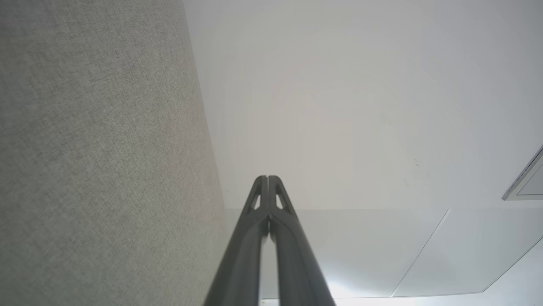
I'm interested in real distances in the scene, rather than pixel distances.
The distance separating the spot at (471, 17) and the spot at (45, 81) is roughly 65 cm.
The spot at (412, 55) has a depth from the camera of 41 cm.
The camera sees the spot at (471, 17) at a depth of 39 cm.
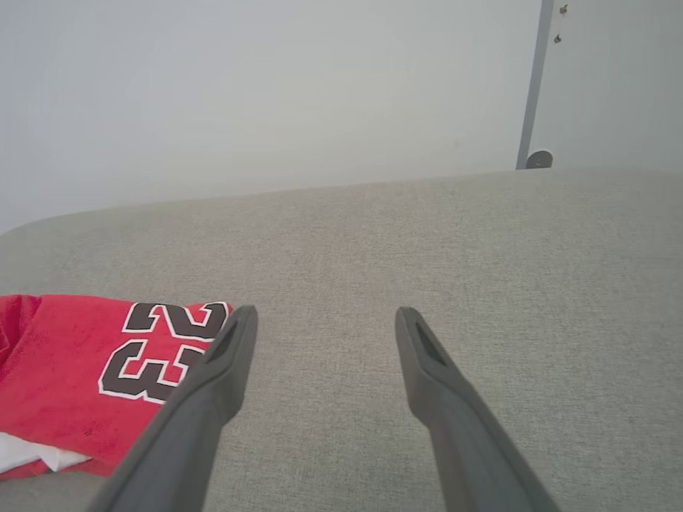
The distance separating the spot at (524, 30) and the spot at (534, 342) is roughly 47 cm.
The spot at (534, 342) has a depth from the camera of 25 cm.
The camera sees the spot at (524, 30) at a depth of 51 cm.
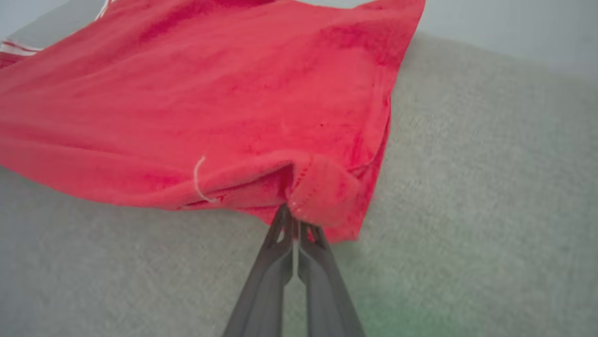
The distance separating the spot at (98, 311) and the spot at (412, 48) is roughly 31 cm.
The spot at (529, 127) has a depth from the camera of 17 cm.
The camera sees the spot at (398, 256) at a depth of 12 cm.
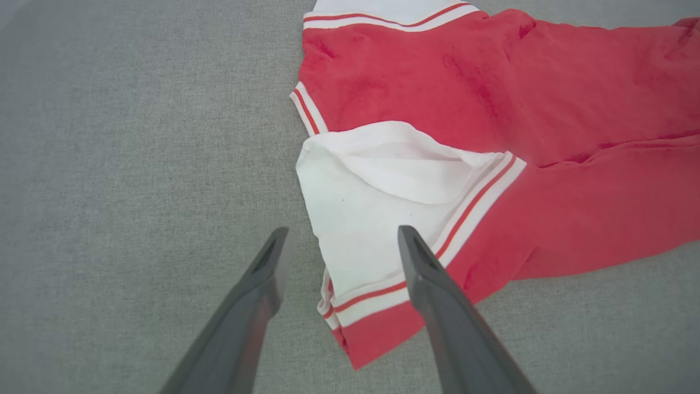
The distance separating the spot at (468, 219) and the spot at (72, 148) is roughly 30 cm.
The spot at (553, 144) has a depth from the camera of 22 cm.
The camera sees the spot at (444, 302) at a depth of 7 cm.
